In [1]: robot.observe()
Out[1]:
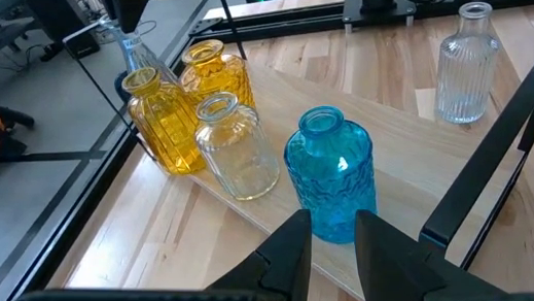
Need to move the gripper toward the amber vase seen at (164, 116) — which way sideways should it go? left
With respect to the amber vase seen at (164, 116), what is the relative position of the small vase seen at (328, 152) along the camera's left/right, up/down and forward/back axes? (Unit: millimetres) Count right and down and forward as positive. (+155, +39, -108)
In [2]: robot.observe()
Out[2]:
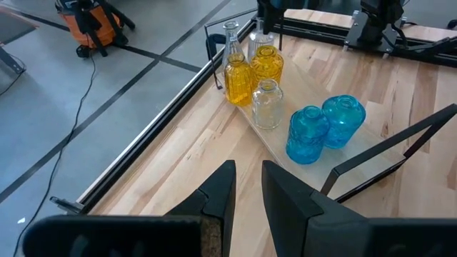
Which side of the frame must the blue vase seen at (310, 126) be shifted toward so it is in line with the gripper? left
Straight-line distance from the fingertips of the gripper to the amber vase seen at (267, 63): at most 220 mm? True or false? False
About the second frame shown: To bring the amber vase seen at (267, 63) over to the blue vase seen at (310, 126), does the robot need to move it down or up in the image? down
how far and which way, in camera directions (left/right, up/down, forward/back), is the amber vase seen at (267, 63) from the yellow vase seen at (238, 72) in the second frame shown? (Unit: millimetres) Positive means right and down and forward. (+59, -20, +4)
